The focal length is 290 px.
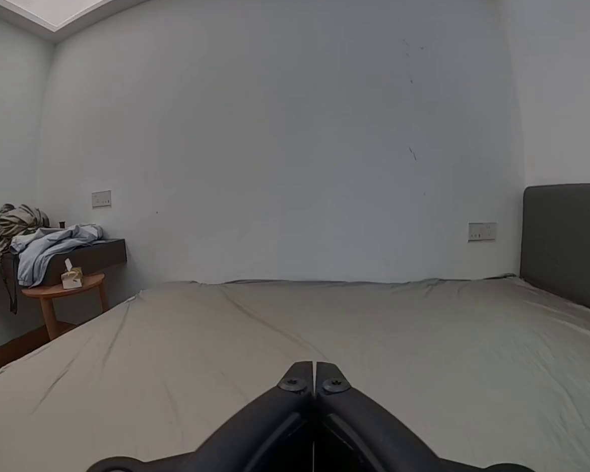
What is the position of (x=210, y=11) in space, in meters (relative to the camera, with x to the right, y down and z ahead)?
(-0.533, -1.331, 1.329)

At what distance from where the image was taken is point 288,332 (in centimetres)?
88.8

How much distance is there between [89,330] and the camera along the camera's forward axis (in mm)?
845

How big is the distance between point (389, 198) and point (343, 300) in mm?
553

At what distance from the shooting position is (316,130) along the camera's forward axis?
134.4 centimetres

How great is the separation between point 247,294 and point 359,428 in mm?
1256

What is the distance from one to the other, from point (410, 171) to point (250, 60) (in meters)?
1.024

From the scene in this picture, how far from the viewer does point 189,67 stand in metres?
1.381

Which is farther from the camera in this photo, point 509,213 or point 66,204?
point 66,204

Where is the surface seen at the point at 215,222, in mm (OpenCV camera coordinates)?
(-411, -70, 1455)

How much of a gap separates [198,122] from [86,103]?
3.111 feet

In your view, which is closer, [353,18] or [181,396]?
[181,396]

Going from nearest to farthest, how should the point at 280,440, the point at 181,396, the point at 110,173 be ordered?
the point at 280,440, the point at 181,396, the point at 110,173

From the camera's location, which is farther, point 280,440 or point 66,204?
point 66,204

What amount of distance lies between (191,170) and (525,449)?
1650mm

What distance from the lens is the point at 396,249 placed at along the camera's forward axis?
1.359 m

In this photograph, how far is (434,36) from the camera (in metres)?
1.196

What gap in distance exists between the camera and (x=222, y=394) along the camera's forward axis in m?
0.569

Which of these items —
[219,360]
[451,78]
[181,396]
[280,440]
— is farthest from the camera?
[451,78]

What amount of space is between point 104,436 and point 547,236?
67.68 inches

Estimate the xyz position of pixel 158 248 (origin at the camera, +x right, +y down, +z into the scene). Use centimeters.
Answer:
(-77.0, 6.7, 151.2)

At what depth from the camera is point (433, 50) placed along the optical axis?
120.8cm

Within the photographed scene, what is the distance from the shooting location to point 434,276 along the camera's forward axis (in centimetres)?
134.8
